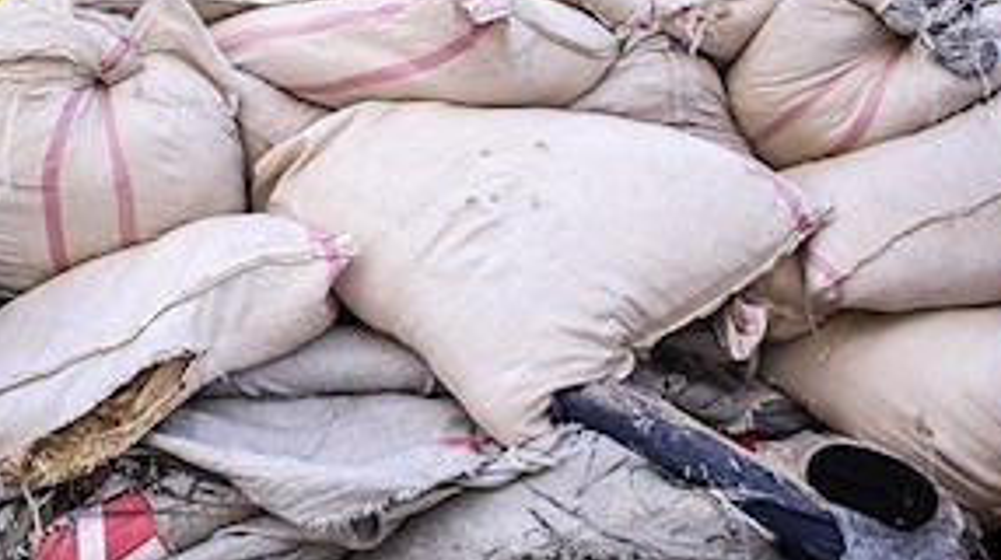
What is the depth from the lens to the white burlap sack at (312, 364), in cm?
214.3
